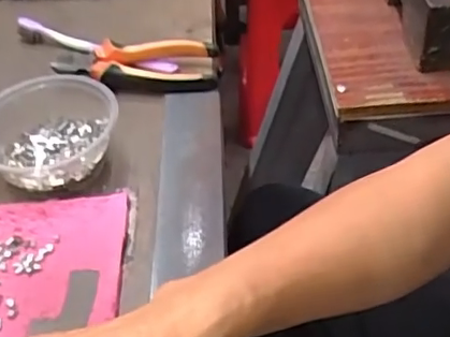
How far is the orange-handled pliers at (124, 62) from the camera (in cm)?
57.4
